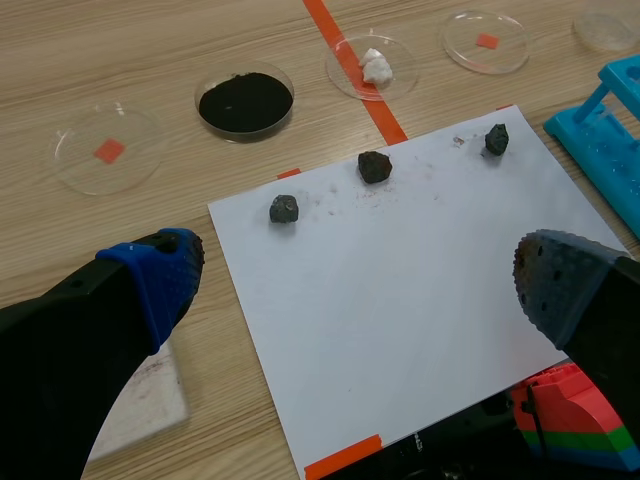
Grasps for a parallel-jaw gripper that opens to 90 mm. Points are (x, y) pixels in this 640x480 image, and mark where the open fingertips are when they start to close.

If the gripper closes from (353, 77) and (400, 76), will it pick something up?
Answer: Yes

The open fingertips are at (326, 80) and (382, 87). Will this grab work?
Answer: No

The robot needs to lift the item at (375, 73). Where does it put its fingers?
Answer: [[350, 71], [399, 69]]

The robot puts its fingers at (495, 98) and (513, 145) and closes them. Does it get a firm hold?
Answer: No

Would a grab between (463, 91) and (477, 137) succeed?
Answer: No

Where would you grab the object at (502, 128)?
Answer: [[471, 144], [513, 145]]

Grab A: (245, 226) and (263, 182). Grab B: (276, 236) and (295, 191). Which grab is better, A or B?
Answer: B

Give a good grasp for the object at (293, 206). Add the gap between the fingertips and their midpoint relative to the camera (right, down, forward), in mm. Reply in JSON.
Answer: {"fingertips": [[255, 215], [311, 210]], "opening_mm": 43, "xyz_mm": [-31, -27, 308]}

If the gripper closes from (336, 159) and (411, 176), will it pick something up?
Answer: Yes

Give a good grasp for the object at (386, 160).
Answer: [[347, 170], [399, 171]]

